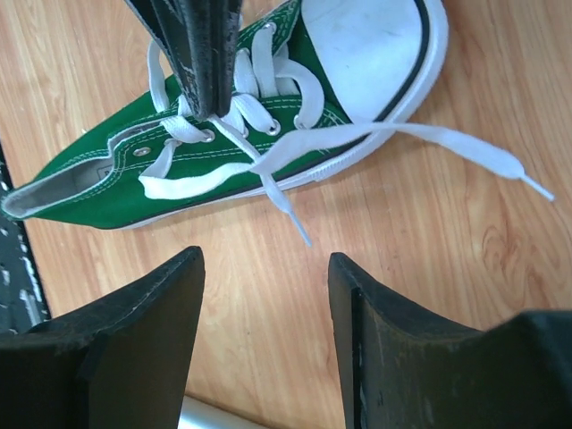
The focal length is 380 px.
pixel column 310, row 267 depth (cm): 24.5
farther object (the shoe at pixel column 172, row 170 | pixel column 271, row 353): pixel column 271, row 353
camera depth of pixel column 500, row 56 (cm): 19.1
viewer distance to pixel column 501, row 26 (cm): 18.9
lens-to-pixel column 188, row 388 distance (cm): 29.6
pixel column 424, row 196 camera depth (cm): 21.4
pixel column 458, row 82 range from camera (cm): 19.9
